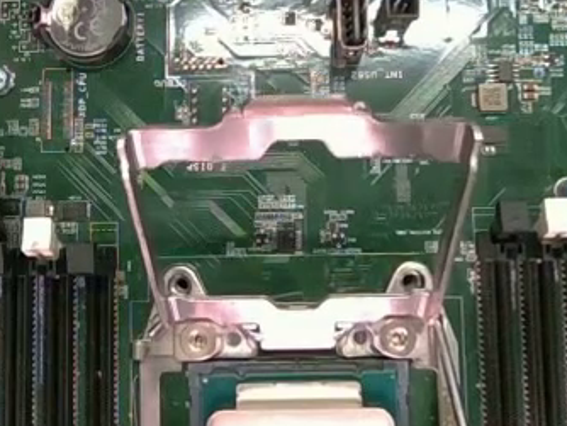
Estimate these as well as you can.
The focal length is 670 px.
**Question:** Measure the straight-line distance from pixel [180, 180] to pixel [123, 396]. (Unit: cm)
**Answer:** About 5.4 cm

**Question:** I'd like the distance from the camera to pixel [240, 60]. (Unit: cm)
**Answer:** About 16.7 cm

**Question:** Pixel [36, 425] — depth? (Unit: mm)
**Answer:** About 161 mm

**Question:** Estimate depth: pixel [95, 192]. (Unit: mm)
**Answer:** About 165 mm

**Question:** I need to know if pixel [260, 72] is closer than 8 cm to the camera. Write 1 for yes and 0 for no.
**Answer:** 0

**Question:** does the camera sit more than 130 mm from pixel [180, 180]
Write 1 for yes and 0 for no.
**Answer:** 1

